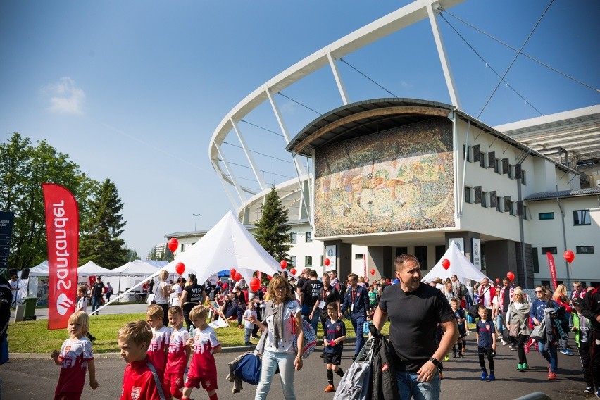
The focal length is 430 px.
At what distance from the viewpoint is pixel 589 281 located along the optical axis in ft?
105

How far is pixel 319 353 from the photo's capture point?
1226 centimetres

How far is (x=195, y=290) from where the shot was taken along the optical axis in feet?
39.3

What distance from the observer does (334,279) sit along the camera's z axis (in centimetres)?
1498

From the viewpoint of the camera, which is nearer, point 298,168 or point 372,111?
point 372,111

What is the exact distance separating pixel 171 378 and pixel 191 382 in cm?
35

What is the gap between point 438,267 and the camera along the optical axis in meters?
22.1

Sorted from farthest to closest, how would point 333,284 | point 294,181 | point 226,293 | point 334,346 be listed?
point 294,181, point 226,293, point 333,284, point 334,346

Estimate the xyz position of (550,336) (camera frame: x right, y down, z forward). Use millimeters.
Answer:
(5096, 2788, 8828)

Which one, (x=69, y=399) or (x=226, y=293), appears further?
(x=226, y=293)

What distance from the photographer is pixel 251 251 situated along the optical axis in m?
15.8

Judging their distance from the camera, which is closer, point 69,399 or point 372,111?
point 69,399

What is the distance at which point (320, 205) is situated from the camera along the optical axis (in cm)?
3653

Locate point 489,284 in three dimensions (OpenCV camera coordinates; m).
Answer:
(7.96, 3.54, 18.27)

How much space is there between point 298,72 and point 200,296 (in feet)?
105

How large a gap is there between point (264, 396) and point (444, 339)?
2410mm

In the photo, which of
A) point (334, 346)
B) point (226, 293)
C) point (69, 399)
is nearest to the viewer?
point (69, 399)

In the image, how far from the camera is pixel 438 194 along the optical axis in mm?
29000

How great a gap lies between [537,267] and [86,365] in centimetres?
3738

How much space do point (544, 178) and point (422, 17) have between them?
59.4 feet

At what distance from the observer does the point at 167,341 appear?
578cm

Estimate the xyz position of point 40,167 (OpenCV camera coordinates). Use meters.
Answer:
(-22.35, -2.82, 37.34)

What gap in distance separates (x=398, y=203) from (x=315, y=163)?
31.2 feet
